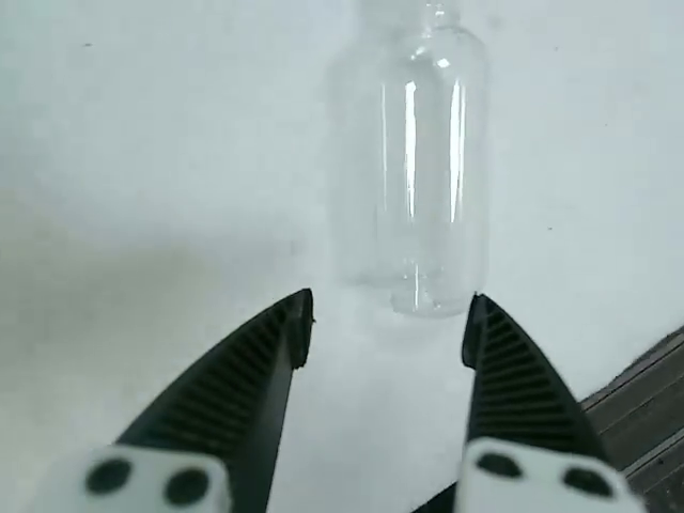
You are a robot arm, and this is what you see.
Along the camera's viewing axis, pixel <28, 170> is 179mm out.
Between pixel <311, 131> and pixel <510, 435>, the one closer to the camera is pixel <510, 435>.
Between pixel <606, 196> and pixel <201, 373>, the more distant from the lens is pixel <606, 196>.
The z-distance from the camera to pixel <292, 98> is 189mm.
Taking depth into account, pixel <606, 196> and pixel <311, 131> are 135mm apart.
